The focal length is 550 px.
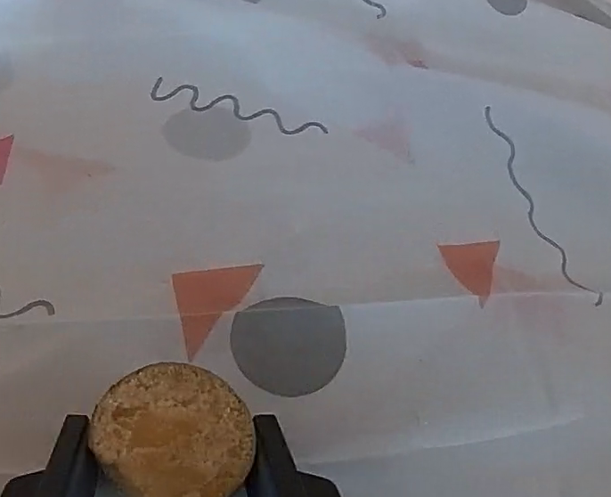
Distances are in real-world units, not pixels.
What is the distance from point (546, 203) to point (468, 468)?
4.36 inches

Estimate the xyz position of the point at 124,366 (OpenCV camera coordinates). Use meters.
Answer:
(-0.044, 0.029, 0.128)

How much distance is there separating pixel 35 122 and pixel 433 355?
0.513 ft

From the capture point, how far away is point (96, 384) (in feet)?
0.41

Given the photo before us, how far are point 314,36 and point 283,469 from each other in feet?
0.58

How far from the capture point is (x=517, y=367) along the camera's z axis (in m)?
0.15

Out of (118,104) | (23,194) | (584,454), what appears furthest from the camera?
(118,104)

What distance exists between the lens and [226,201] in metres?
0.17

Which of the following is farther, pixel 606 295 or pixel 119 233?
pixel 606 295

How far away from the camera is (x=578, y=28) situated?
0.25 m

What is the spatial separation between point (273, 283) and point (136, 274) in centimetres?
3.8

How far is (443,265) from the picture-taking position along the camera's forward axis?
16.9 cm

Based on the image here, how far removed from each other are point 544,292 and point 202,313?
0.11 meters

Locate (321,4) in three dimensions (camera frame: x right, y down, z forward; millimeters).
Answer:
(12, -108, 229)

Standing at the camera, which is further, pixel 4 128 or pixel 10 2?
pixel 10 2

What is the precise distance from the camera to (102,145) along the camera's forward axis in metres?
0.18

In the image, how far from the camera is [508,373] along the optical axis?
0.15 m

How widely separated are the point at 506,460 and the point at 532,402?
21 millimetres

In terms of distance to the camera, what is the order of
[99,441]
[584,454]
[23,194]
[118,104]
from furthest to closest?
[118,104], [23,194], [584,454], [99,441]

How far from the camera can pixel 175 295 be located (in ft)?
0.47

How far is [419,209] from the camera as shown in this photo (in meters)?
0.18

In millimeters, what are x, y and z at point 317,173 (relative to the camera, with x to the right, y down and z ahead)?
(5, -25, 186)

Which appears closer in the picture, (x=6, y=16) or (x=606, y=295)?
(x=606, y=295)
